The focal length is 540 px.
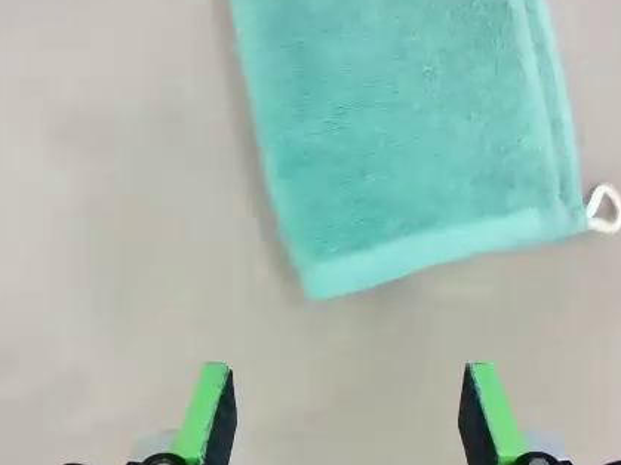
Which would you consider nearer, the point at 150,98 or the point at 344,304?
the point at 150,98

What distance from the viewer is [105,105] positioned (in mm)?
279

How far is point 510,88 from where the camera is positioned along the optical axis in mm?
287

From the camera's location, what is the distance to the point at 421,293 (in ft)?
0.998

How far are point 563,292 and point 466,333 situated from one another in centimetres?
6.9

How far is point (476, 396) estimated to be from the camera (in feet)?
0.407

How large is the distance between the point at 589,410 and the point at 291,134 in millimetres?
271

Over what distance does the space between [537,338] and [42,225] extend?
0.308 m

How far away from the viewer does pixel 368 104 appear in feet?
0.936

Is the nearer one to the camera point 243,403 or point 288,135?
point 288,135

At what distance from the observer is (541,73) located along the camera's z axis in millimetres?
287

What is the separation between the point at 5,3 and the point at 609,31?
1.216 ft

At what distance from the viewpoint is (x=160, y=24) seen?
0.274 m

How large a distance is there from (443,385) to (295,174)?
0.156 meters

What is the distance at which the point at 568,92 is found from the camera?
0.953 feet

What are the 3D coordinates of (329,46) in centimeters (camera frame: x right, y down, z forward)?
(1.0, -10.1, 28.0)

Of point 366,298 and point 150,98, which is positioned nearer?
point 150,98

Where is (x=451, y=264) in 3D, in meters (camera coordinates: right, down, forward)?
(0.081, 0.018, 0.303)

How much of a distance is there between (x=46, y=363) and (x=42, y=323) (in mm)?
26

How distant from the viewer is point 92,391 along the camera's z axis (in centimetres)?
30.4

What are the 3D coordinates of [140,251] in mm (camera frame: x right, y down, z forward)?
(-96, 10, 292)
